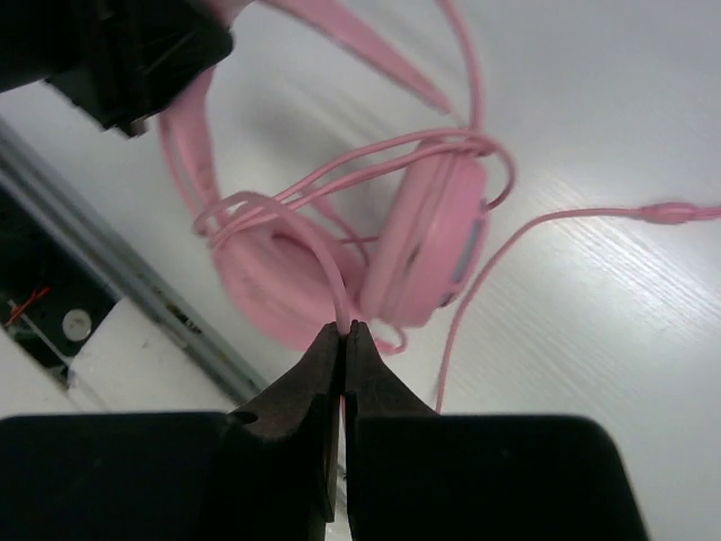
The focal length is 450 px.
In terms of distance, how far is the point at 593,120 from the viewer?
1.114ft

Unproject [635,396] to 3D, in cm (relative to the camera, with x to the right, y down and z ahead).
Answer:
(20.3, 9.1, 32.8)

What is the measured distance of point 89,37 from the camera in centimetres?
16.4

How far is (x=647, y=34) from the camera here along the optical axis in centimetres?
33.4

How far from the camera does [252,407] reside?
0.260ft

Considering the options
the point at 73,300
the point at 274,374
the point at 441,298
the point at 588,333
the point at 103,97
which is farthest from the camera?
the point at 73,300

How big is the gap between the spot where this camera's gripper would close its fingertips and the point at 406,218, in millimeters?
83

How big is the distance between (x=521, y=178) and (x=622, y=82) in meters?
0.103

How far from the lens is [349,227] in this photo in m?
0.374

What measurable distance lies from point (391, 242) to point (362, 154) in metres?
0.170

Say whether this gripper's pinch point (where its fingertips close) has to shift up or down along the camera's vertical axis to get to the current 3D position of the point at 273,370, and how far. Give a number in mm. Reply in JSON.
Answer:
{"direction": "down", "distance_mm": 63}

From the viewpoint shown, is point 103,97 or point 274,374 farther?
point 274,374

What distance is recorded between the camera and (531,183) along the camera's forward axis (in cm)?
34.7

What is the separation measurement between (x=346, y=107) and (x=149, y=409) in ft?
1.049

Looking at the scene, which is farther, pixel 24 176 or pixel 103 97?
pixel 24 176

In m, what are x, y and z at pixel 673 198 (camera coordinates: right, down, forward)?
(0.231, -0.056, 0.327)

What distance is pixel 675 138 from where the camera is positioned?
1.076ft

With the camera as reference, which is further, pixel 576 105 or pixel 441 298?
pixel 576 105

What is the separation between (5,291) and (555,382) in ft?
1.613

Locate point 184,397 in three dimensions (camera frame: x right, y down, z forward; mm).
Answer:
(-159, 110, 393)

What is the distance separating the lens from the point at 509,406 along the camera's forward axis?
34.5cm

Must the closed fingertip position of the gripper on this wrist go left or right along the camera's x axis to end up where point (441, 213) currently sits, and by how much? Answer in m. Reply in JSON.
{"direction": "right", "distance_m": 0.042}

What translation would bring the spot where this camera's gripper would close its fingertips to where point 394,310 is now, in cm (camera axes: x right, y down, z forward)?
(2.1, -0.1, 7.6)

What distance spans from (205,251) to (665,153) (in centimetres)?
38.0

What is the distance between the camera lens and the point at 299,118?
1.266 ft

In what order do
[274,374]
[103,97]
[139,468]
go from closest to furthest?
1. [139,468]
2. [103,97]
3. [274,374]

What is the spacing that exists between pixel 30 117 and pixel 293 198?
0.294m
